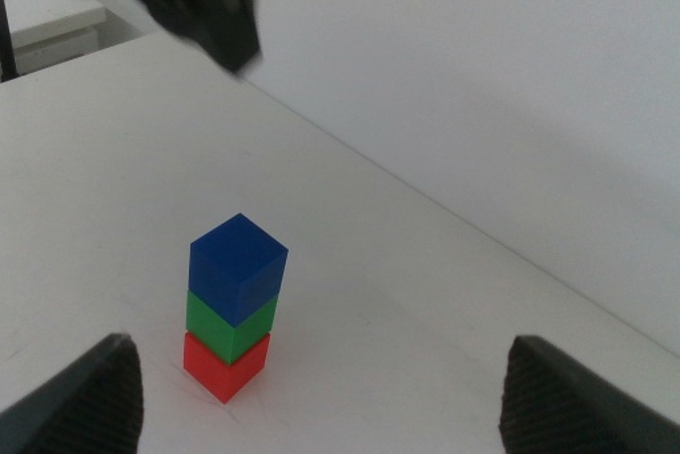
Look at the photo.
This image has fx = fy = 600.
1. Still short of the green cube near <228, 340> after the jaws advance 40 cm straight ahead?
no
2. What distance along the pointing axis separates the jaws from the blue cube near <238, 256>, in centimetres? A rough figure will do.
28 cm
3. How far should the hand move laterally to line up with the blue cube near <238, 256>, in centimetres? A rough figure will do.
4 cm left
4. how far left-right is the green cube near <228, 340> relative to the hand
(Unit: centimetres) A rough figure will do.
5 cm left
